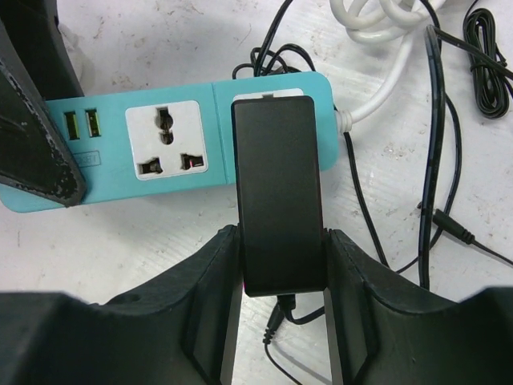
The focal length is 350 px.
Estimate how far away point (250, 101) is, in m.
0.135
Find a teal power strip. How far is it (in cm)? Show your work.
Location: (93, 119)
Edge pixels: (188, 85), (200, 187)
Apparent size = sqrt((200 - 188)^2 + (187 - 85)^2) = 103 px
Actual size ≈ 4.8 cm
Distance = focal length * actual size / apparent size = 350 * 4.8 / 103 = 16.3 cm
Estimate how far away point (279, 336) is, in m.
0.213
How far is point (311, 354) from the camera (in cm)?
20.8
